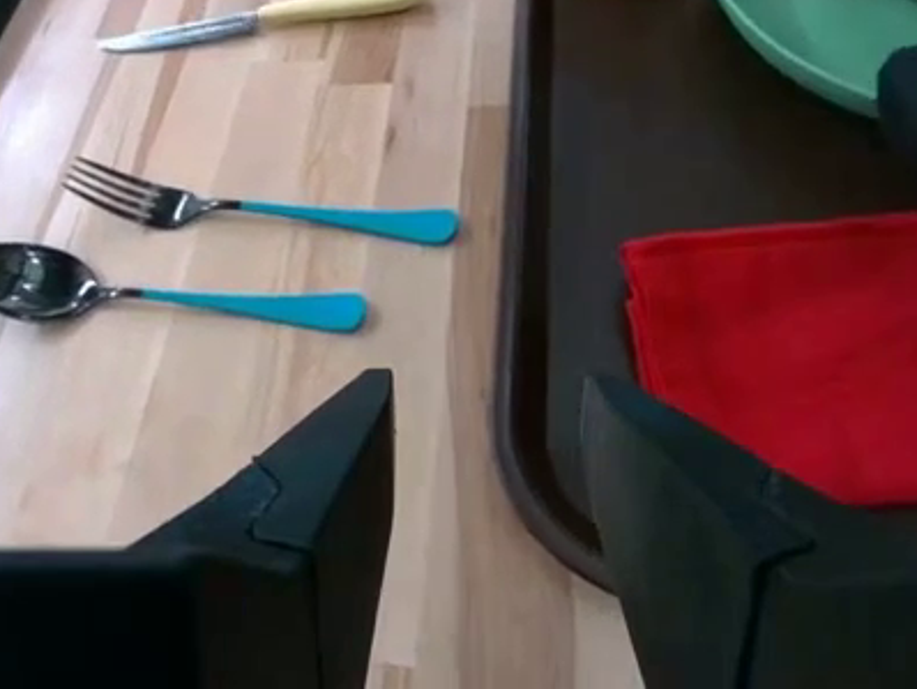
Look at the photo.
[INFO] lateral move to align with the tray near (549, 275) (inches; count right as positive): 1.7
[INFO] the tray near (549, 275) depth along approach from the jaw tips (inches): 8.8
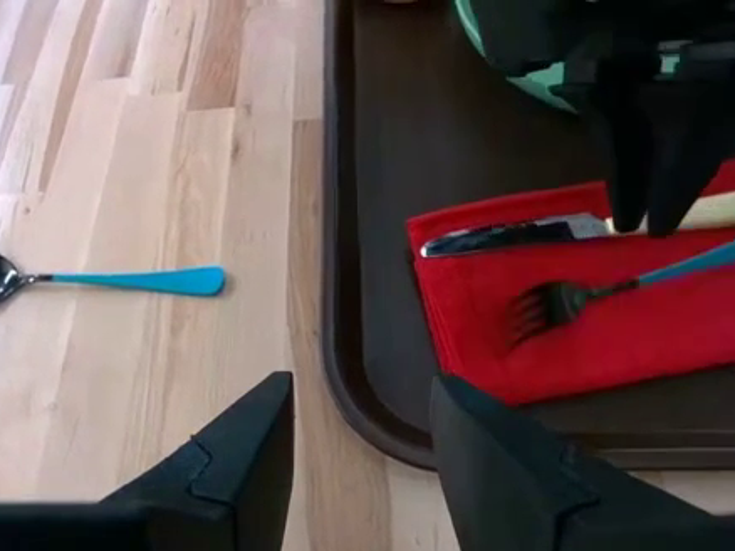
[INFO] lateral move to align with the red napkin near (653, 311) (inches; use signs: + is right): 6.5
[INFO] the red napkin near (653, 311) depth along approach from the jaw tips (inches): 6.8
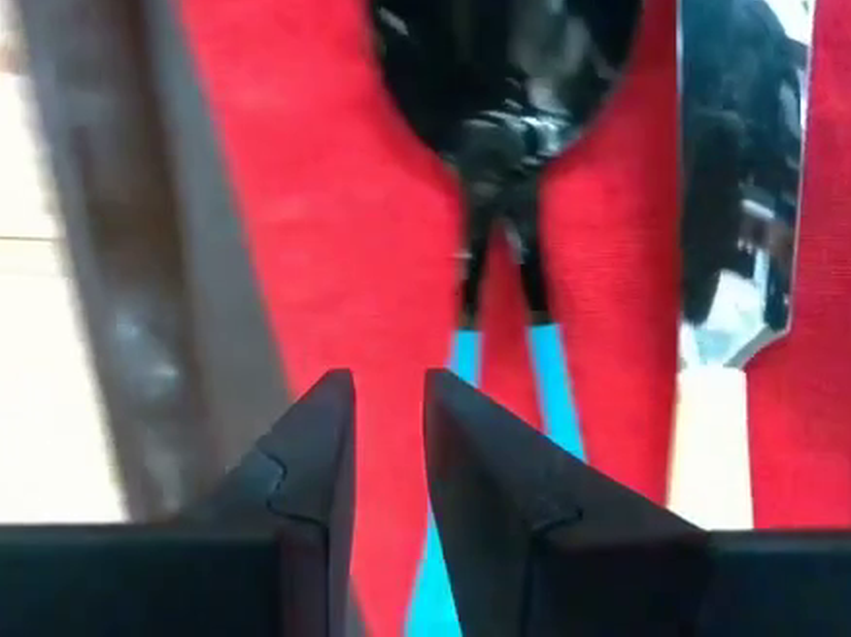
[INFO] lateral move to align with the blue-handled spoon near (500, 55) (inches; count right as positive): 0.6
[INFO] the blue-handled spoon near (500, 55) depth along approach from the jaw tips (inches): 0.6
